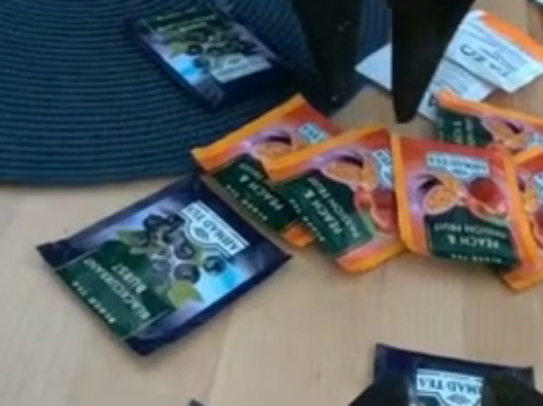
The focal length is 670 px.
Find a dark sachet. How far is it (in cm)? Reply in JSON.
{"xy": [174, 256], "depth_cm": 26.5}
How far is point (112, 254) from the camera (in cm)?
26.1
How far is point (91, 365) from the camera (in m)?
0.23
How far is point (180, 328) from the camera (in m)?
0.25
